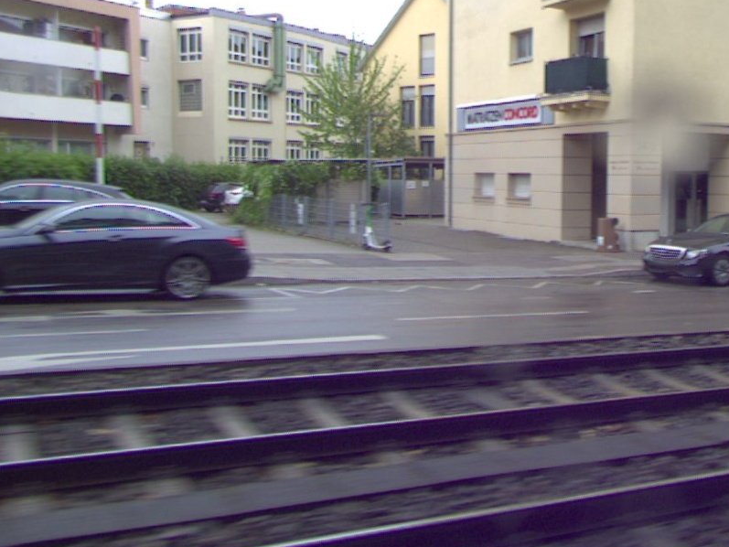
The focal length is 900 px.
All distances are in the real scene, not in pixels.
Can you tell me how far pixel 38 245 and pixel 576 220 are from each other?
17191mm

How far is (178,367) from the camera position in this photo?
380 inches

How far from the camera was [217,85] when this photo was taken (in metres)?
54.1

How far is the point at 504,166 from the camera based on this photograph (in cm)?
2863

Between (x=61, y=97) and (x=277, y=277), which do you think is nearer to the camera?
(x=277, y=277)

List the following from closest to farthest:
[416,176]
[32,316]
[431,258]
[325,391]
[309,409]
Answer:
[309,409] < [325,391] < [32,316] < [431,258] < [416,176]

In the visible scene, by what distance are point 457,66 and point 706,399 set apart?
24500mm

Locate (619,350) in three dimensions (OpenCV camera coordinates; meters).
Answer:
(2.77, 0.81, 9.52)

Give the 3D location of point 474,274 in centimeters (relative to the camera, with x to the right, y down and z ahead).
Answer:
(227, 3, 1829)

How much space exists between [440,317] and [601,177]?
51.6ft

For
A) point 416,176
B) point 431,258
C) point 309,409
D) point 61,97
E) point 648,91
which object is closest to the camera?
point 309,409

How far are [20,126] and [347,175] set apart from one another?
2175 centimetres

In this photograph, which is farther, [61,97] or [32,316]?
[61,97]

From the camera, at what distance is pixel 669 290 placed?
16352 millimetres

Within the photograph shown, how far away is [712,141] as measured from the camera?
24634 millimetres

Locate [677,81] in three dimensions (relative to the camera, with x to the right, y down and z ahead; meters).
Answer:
(8.44, -4.95, 23.20)

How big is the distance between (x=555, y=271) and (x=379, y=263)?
149 inches

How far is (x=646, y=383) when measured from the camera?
27.5 ft

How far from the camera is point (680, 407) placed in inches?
309

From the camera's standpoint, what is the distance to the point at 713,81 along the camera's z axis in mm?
23614

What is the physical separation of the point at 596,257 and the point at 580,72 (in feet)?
17.7

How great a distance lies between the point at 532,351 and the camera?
10.4 meters

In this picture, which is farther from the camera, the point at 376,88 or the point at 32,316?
the point at 376,88
